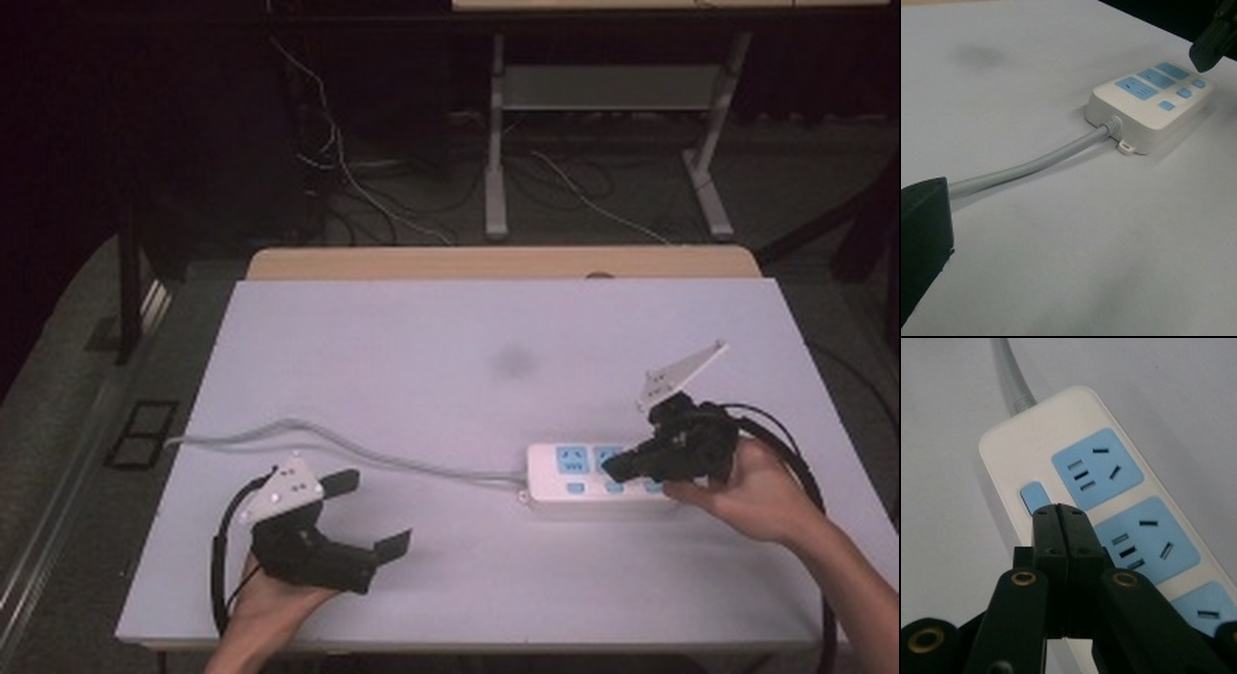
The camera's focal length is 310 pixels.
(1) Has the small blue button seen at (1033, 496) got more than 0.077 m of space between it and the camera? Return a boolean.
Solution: True
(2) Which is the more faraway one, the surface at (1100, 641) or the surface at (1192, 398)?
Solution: surface at (1192, 398)
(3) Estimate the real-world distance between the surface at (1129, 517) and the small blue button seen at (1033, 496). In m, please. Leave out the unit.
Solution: 0.046
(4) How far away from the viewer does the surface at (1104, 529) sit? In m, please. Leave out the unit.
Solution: 0.141
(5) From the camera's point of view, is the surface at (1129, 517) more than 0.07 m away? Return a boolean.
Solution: True
